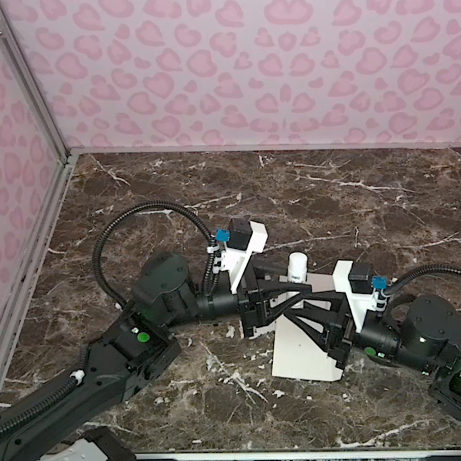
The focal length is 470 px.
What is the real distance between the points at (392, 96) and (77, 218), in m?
0.815
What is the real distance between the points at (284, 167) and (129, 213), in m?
0.691
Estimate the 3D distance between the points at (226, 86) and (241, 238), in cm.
62.1
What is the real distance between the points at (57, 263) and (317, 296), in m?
0.637
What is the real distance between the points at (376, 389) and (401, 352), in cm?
28.9
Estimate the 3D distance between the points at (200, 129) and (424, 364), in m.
0.824
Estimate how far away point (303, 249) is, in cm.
103.8
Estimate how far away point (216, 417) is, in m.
0.817
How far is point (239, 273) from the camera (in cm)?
59.9
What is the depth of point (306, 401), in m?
0.833
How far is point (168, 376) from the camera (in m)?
0.863
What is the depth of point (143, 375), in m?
0.566
